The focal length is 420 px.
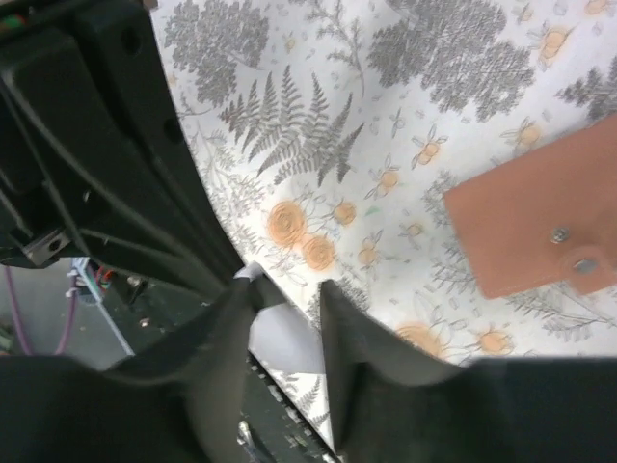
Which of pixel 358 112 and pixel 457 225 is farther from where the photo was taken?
pixel 358 112

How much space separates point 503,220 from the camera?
25.8cm

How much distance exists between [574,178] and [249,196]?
0.827 feet

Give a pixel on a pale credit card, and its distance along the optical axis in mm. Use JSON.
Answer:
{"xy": [287, 338], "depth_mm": 174}

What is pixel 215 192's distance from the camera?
41.1 cm

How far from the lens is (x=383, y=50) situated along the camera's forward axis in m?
0.323

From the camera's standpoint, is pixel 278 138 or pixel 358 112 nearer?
pixel 358 112

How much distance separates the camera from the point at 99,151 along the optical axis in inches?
5.18

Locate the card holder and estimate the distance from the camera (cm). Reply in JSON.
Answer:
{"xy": [569, 217], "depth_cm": 24.1}

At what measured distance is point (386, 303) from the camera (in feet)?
1.030

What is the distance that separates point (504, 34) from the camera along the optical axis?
0.278 meters

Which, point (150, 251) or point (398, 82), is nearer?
point (150, 251)

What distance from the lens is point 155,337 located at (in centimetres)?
44.4

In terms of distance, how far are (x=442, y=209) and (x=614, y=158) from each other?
0.099 m

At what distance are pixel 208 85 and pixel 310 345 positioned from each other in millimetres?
336

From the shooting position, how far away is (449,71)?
0.972 feet

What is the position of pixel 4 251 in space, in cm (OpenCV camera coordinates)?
(-28.7, 1.9, 37.5)

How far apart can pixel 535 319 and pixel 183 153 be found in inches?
9.13

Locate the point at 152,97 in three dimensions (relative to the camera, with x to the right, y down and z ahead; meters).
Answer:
(-0.054, -0.046, 0.142)
